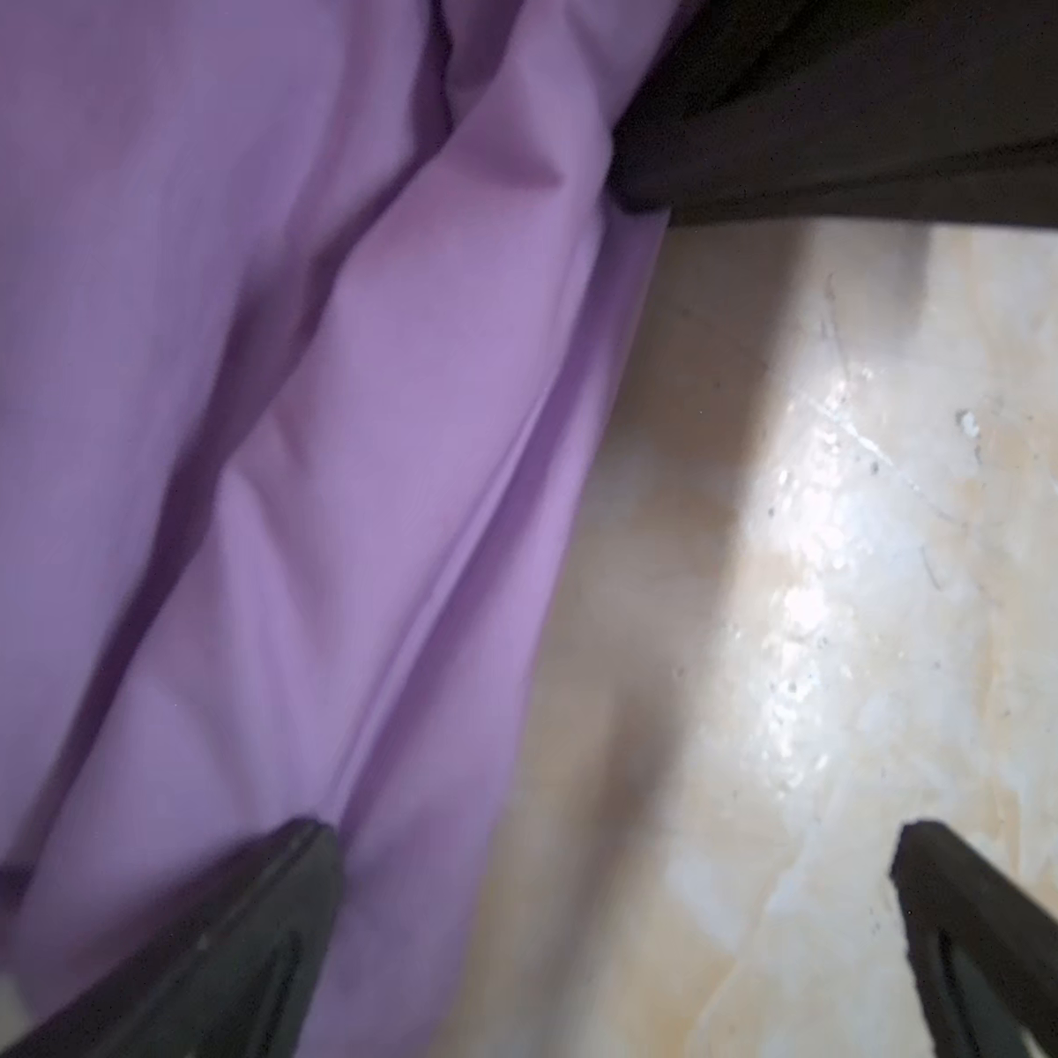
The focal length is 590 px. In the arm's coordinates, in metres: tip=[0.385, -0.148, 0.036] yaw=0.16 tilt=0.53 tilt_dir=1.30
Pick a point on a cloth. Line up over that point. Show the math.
Cloth: pixel (202, 277)
Spot straight below the gripper: (576, 788)
Gap right in the picture ≈ -0.063 m
Gap up in the picture ≈ 0.087 m
Picture right, in the arm's axes = (cos(yaw), sin(yaw)) = (cos(0.16), sin(0.16)) = (0.987, 0.159)
Picture up, in the arm's axes = (-sin(yaw), cos(yaw)) = (-0.159, 0.987)
Move = gap right * picture right + gap up * picture up = -0.063 * (0.987, 0.159) + 0.087 * (-0.159, 0.987) = (-0.076, 0.076) m
Goal = tip + move = (0.385, -0.148) + (-0.076, 0.076) = (0.309, -0.072) m
Length of the move = sqrt((-0.076)^2 + 0.076^2) = 0.107 m
Lined up before moving (within 0.02 m)? 0.107 >= 0.02, so no
